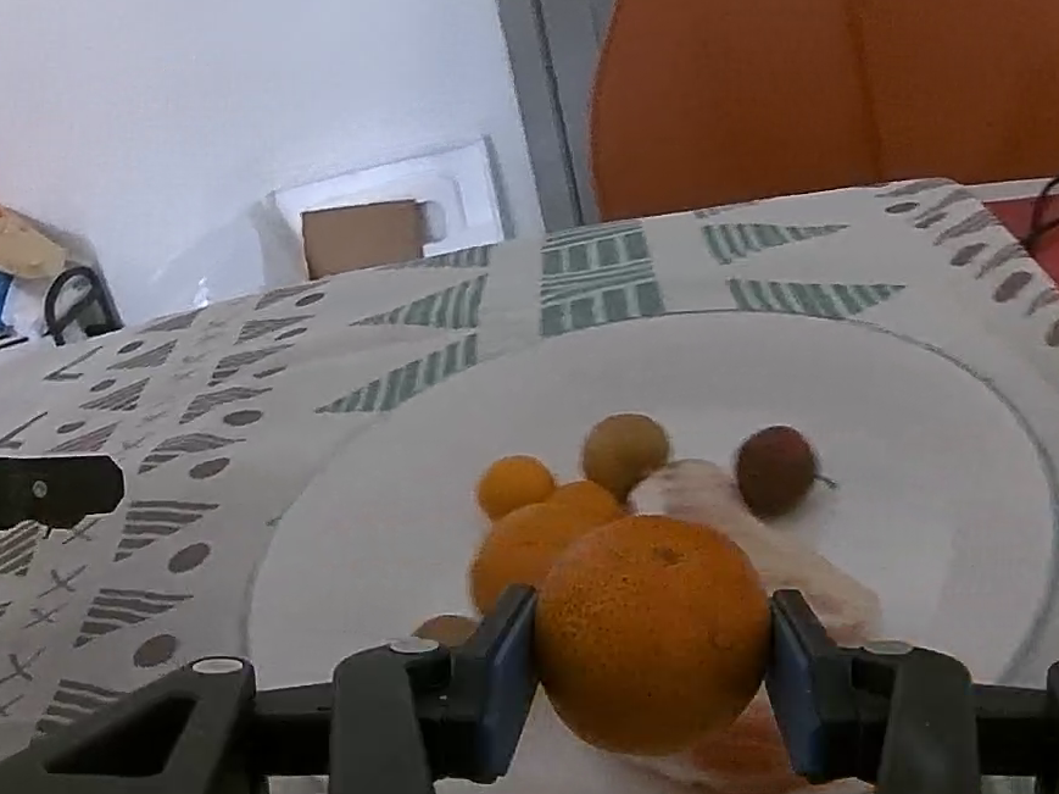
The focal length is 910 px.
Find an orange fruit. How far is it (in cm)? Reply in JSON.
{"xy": [648, 642], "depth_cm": 11.4}
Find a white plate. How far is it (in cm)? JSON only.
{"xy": [940, 510], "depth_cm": 22.3}
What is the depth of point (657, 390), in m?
0.29
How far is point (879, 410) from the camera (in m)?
0.26
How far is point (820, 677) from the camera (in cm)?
10.0
